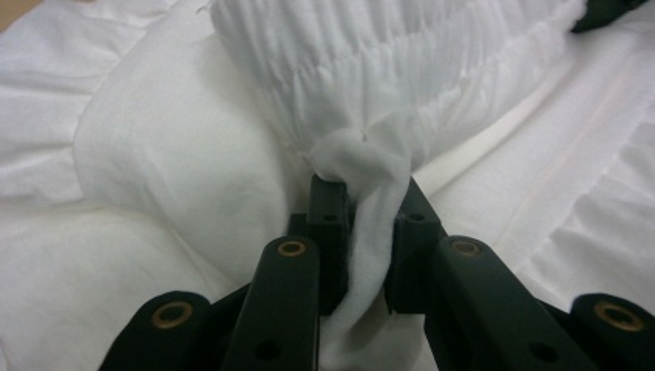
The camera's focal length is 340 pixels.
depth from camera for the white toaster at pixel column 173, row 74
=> can't see any white toaster
Where in the image do you see the white garment, and how far from the camera (in meters)?
=> column 363, row 166, 0.088 metres
